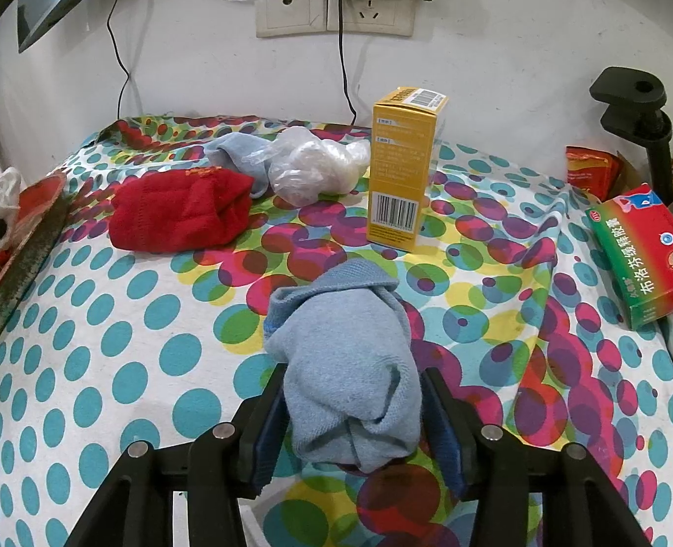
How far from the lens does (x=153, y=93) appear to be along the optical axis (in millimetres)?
342

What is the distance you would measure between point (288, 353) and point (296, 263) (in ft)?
0.248

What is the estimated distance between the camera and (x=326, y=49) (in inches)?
10.19

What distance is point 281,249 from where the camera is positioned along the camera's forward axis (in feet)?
0.600

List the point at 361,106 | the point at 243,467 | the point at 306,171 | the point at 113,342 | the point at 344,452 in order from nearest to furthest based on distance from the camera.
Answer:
1. the point at 243,467
2. the point at 344,452
3. the point at 113,342
4. the point at 306,171
5. the point at 361,106

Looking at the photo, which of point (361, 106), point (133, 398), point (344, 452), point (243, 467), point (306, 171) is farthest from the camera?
point (361, 106)

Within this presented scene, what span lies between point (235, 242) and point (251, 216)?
0.028 meters

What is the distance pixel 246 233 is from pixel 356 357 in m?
0.137

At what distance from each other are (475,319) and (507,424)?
0.057m

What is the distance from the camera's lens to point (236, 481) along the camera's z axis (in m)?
0.060

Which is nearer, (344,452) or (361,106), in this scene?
(344,452)

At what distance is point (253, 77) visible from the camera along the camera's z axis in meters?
0.303

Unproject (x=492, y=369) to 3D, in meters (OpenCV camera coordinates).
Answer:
(0.067, 0.040, 0.112)

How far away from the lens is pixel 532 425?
10.2 centimetres

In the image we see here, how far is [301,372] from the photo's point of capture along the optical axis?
0.089m

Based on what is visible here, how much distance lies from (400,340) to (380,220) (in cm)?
9.0

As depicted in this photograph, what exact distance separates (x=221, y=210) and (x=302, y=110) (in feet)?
0.703

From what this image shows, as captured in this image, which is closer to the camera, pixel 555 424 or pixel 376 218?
pixel 555 424

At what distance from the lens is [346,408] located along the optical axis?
7.9 cm

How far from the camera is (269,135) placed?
29.8 centimetres

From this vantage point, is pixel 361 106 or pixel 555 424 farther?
pixel 361 106

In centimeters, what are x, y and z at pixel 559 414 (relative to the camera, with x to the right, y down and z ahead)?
(10.6, 6.5, 10.3)

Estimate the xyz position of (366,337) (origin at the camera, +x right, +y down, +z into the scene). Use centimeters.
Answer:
(0.9, 2.0, 9.2)
